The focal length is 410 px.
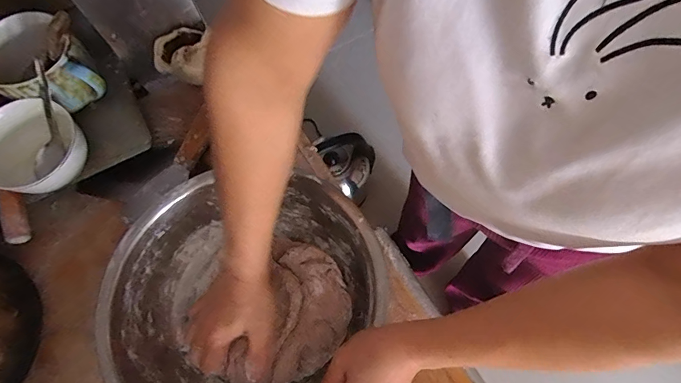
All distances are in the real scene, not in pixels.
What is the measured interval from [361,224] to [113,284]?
10.79 inches

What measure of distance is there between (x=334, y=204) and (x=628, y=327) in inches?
12.11

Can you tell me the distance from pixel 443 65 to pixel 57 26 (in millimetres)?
431

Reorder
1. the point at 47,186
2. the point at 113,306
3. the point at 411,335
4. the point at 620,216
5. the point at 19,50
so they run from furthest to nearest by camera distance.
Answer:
1. the point at 19,50
2. the point at 47,186
3. the point at 113,306
4. the point at 411,335
5. the point at 620,216

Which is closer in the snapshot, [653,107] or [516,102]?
[653,107]

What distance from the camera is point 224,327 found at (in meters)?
0.42

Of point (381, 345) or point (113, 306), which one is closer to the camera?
point (381, 345)

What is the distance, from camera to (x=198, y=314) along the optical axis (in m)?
0.47

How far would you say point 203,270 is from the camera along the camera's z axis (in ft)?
1.75

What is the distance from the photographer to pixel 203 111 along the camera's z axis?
56.9 centimetres

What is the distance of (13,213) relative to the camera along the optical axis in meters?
0.52

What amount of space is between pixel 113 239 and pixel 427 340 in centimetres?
45.7

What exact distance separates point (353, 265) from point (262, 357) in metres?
0.15

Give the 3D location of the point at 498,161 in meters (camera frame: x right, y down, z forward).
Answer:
(0.098, -0.018, 0.249)

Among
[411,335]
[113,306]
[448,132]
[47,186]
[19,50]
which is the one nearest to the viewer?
[448,132]

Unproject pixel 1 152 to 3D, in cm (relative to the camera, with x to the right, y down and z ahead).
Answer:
(-41.9, -4.7, 52.9)

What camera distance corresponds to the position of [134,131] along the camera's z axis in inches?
22.83

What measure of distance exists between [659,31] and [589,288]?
188mm

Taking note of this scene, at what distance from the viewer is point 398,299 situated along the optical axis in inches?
20.39

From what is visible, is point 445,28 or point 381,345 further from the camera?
point 381,345

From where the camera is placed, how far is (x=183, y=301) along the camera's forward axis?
0.52m

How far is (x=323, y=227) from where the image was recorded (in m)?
0.52

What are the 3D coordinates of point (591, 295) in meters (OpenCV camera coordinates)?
(0.180, 0.075, 0.281)
